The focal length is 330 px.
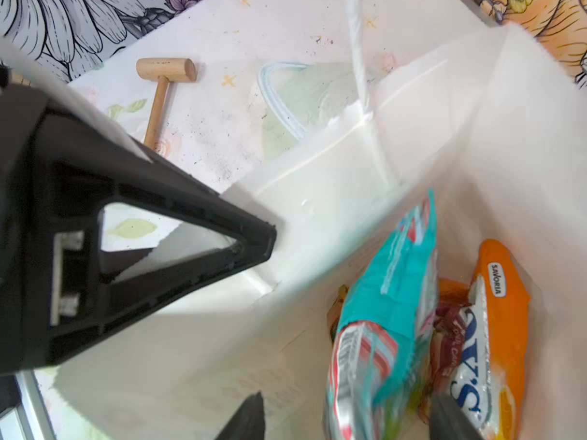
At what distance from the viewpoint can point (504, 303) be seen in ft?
0.59

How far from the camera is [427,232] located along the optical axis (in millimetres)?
151

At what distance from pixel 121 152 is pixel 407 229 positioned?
118 mm

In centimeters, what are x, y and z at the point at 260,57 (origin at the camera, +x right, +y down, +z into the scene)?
(-4.2, -21.7, 48.6)

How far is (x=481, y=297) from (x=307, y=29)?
17.20 inches

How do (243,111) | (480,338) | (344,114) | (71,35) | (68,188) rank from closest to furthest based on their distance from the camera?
(68,188) < (344,114) < (480,338) < (243,111) < (71,35)

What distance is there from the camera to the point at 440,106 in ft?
0.44

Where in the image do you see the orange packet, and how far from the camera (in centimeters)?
[502,321], 17.6 centimeters

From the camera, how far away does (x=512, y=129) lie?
12.9cm

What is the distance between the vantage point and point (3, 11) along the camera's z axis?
19.93 inches

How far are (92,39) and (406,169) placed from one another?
24.25 inches

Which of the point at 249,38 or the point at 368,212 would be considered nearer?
the point at 368,212

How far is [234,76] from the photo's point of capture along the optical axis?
0.48m

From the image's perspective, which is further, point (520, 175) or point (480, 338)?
point (480, 338)

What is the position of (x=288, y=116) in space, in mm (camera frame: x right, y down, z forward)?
(-3, -129, 445)

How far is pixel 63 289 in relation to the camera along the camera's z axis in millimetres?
105

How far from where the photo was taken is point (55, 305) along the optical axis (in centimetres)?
10.0

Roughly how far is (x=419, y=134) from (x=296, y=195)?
0.197ft

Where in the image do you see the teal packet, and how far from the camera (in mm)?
[388, 302], 137 mm
